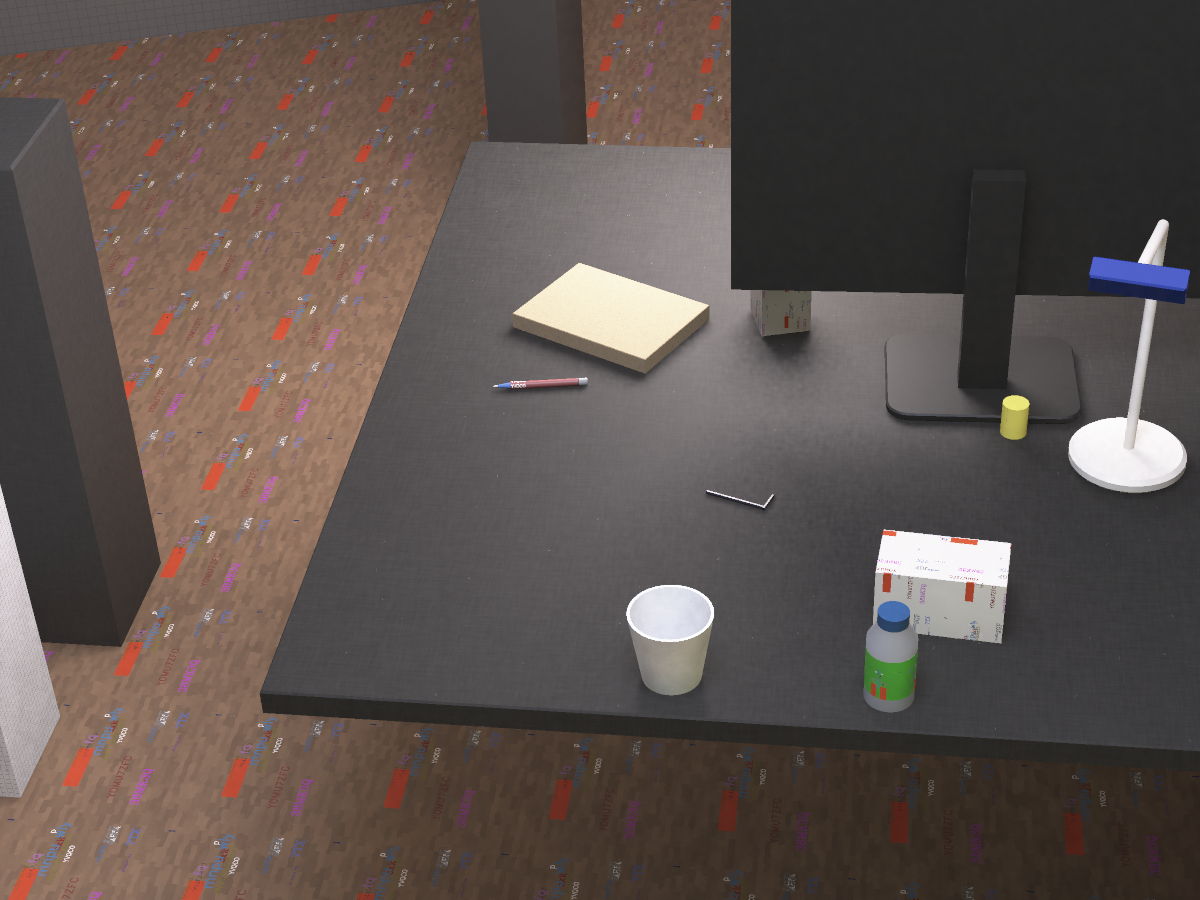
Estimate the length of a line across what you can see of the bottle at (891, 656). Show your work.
Physical span ≈ 4.7 cm
Opposite edges: (865, 655), (916, 657)
Apparent span = √((916 − 865)² + (657 − 655)²) = 51 px
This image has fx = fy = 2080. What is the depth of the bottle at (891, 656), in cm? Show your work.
Depth = focal length × physical span / apparent span = 2080 × 4.7 / 51 = 191.7 cm
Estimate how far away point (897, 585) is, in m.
2.034
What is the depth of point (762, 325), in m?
2.504
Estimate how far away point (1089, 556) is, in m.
2.152
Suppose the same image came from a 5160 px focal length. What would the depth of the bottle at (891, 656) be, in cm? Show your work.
Depth = focal length × physical span / apparent span = 5160 × 4.7 / 51 = 475.5 cm
